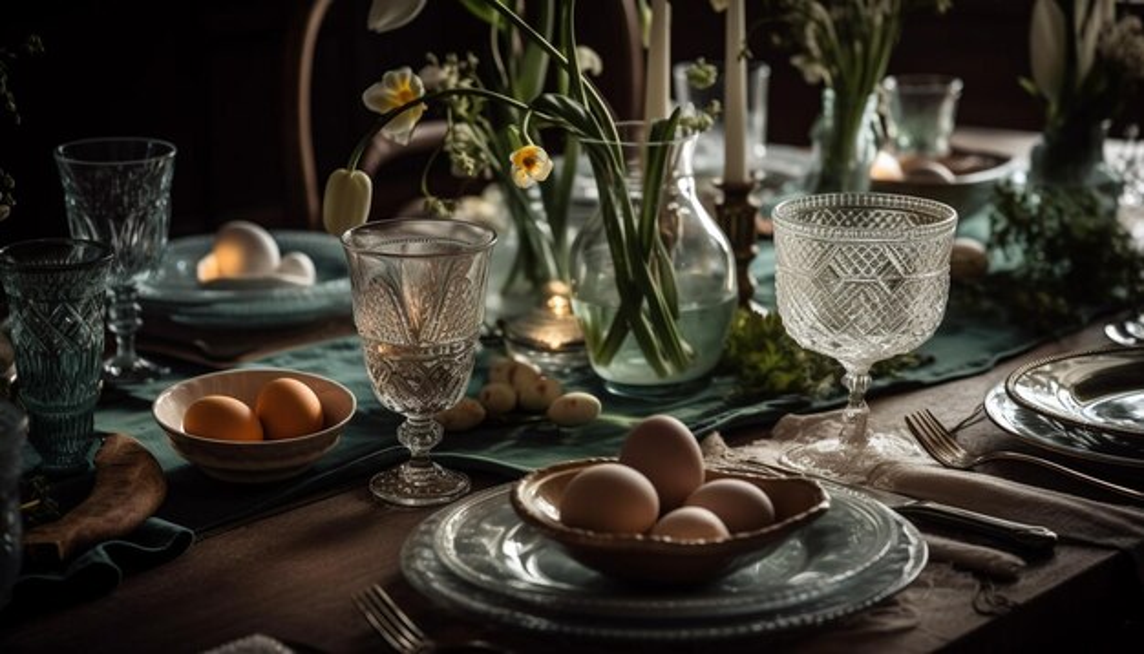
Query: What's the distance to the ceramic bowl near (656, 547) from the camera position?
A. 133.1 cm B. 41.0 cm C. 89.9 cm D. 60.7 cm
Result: A
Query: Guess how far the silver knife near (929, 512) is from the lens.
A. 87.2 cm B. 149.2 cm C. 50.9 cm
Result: B
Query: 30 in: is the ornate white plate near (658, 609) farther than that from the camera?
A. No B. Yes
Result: B
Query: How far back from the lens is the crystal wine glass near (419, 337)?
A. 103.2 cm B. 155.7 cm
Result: B
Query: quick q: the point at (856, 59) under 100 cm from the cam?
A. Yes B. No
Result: B
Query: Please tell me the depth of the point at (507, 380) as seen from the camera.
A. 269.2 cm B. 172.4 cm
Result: B
